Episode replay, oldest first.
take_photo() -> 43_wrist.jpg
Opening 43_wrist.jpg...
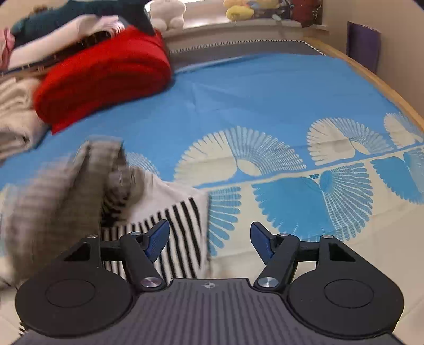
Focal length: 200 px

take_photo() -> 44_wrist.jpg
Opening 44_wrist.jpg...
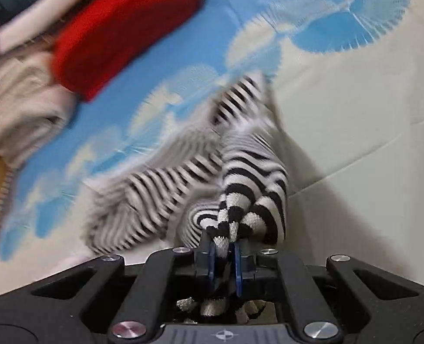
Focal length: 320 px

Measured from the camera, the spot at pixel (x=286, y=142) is 17.6 inches away.
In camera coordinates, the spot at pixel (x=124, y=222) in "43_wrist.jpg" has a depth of 13.3 inches.
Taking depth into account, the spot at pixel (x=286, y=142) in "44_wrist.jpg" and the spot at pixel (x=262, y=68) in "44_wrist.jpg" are 7.9 inches apart.
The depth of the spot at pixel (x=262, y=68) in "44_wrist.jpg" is 22.8 inches.
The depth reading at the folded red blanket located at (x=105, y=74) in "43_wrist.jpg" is 20.6 inches.
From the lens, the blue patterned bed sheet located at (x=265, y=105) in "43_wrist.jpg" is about 19.6 inches away.
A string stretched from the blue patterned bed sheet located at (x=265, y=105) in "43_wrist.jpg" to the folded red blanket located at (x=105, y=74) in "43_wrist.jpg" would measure 20.2 inches.
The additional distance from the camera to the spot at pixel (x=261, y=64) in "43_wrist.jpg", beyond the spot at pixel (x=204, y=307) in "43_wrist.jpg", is 24.7 inches.
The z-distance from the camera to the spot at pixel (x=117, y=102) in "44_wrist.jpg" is 37.3 inches.
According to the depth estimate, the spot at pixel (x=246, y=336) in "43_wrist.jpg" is 1.4 inches from the camera.
